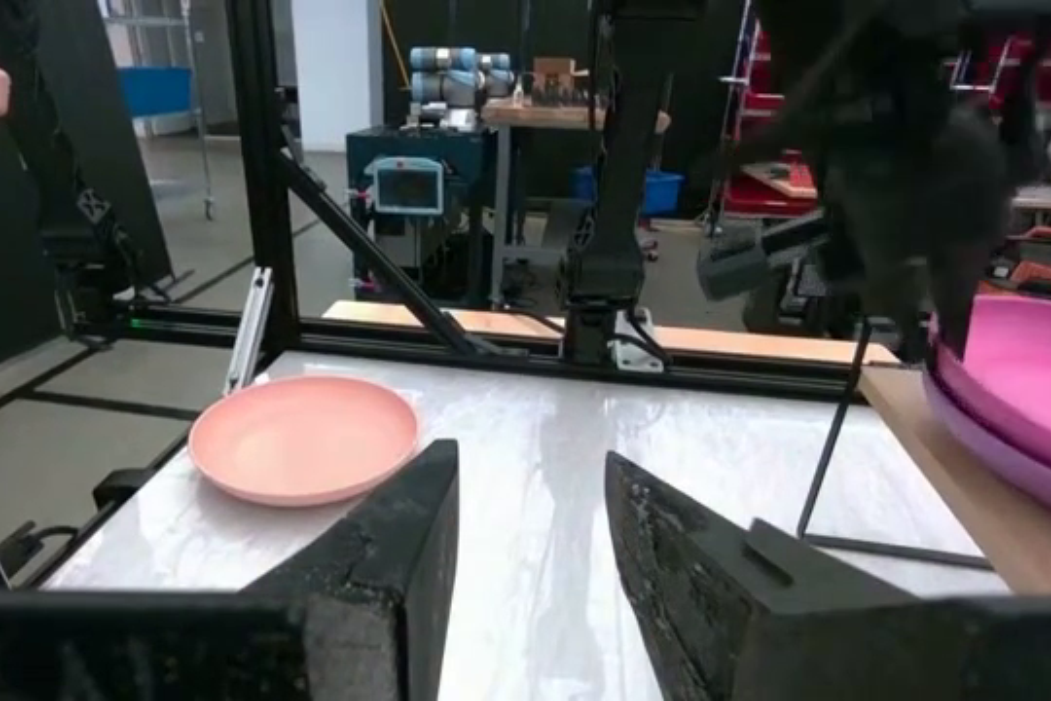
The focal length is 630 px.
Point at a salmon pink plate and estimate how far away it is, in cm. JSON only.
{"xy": [306, 439], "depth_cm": 57.6}
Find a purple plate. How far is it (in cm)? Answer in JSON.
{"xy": [1050, 485], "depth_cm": 26.2}
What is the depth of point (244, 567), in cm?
43.7
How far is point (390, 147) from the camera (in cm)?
253.1
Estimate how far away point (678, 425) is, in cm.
61.7
